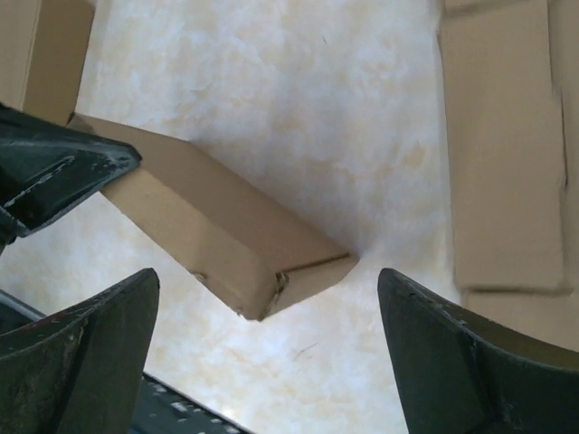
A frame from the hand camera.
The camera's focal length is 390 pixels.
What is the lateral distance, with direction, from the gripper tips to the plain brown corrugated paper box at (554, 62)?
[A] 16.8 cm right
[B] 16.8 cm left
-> [A] 16.8 cm right
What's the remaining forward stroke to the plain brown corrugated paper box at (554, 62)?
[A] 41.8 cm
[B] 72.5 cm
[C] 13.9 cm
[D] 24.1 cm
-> [C] 13.9 cm
